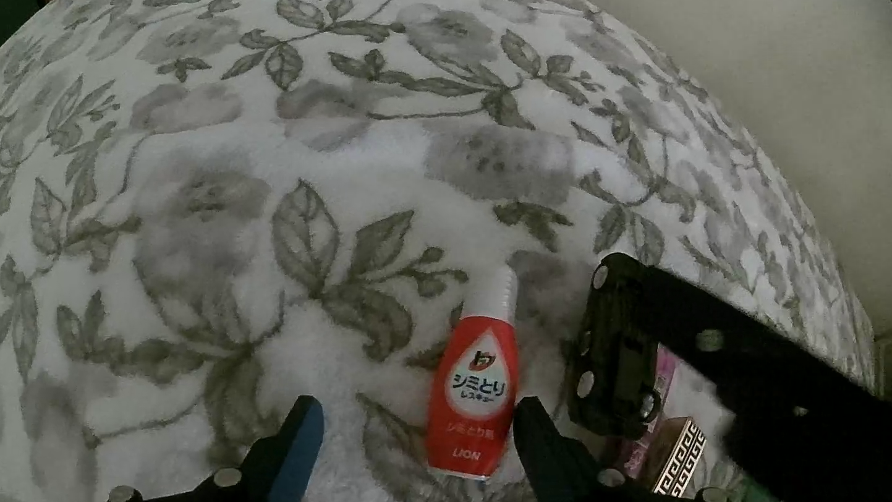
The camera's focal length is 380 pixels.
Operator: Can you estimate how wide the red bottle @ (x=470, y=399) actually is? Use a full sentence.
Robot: The estimated width of the red bottle @ (x=470, y=399) is 27 mm.
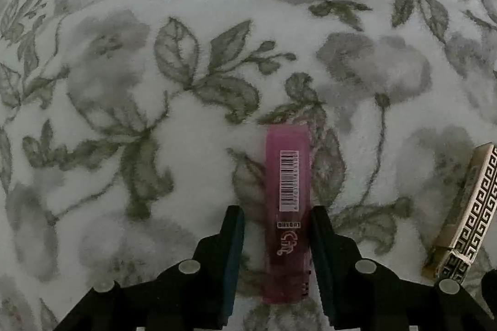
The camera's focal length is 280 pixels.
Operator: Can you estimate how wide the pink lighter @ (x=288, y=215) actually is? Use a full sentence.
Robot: The estimated width of the pink lighter @ (x=288, y=215) is 17 mm.
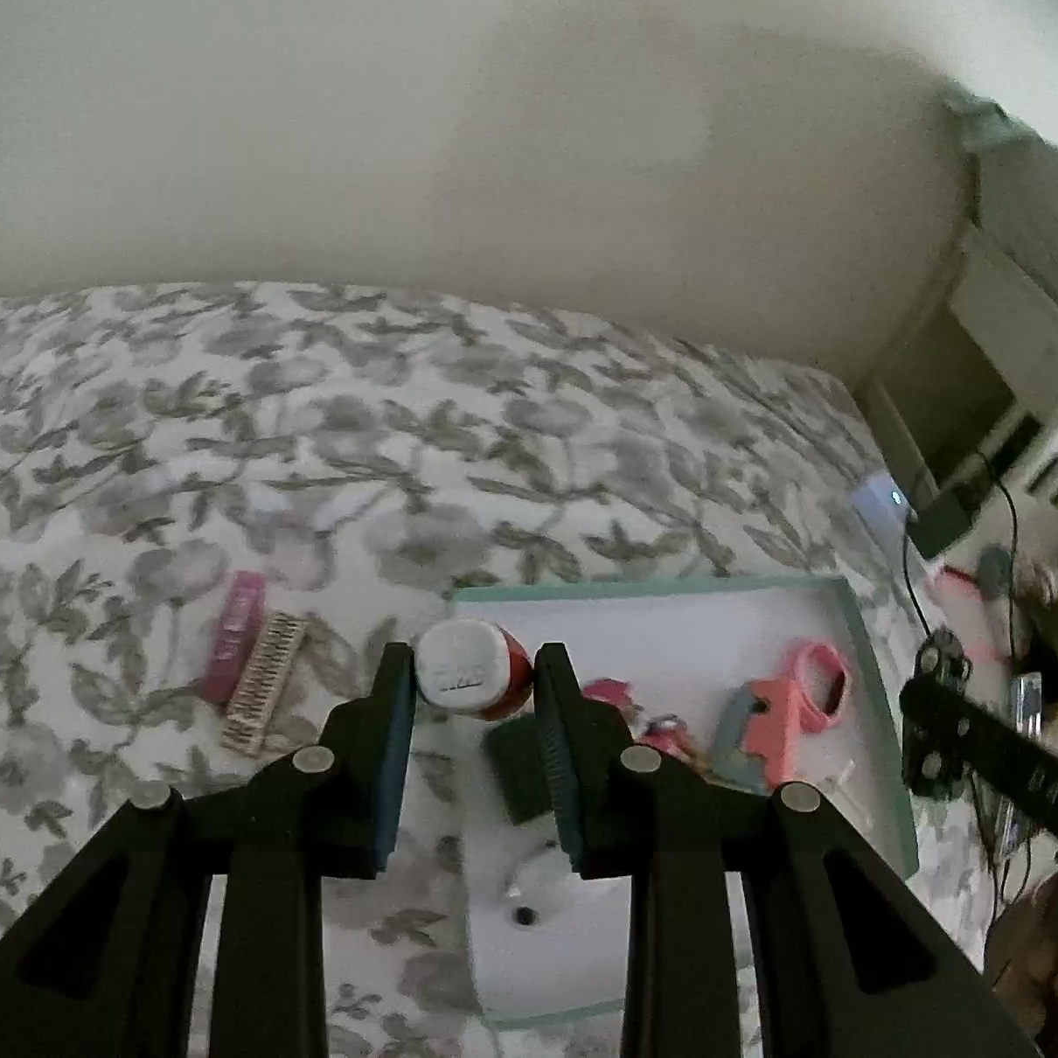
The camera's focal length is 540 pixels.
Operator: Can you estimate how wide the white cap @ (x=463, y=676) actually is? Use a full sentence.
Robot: The estimated width of the white cap @ (x=463, y=676) is 20 mm.
